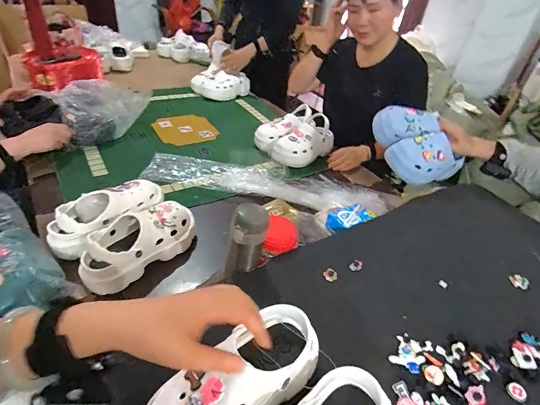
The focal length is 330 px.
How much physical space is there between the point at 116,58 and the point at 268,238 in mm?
1447

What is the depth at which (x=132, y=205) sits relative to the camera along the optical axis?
2.533 ft

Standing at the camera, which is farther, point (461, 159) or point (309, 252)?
point (461, 159)

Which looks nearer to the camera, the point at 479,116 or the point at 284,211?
the point at 284,211

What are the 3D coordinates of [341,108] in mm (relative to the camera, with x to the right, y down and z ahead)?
(300, -392, 1389)

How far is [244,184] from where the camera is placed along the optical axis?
95.0cm

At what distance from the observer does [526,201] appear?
1.90 m

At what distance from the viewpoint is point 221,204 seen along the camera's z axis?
928 millimetres

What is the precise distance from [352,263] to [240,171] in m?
0.45

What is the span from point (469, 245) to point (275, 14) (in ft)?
4.76

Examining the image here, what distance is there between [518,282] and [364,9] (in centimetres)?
90.6

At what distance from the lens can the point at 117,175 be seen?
3.323ft

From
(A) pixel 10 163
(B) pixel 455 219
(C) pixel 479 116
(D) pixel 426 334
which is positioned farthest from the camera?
(C) pixel 479 116

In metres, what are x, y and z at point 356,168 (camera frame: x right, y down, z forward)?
(0.299, -0.118, 1.149)

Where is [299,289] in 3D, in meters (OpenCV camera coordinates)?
(0.052, 0.154, 0.592)

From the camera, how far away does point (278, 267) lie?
629 mm

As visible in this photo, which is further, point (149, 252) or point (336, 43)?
point (336, 43)

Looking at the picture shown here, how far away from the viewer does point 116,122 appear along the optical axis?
1.13m

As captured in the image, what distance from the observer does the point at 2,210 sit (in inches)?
27.70

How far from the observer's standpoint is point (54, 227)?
28.34 inches

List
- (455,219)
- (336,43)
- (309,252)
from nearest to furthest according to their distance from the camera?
(309,252) < (455,219) < (336,43)

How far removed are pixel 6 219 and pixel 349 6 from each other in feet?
3.67

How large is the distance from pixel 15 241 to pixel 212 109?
93.8 centimetres
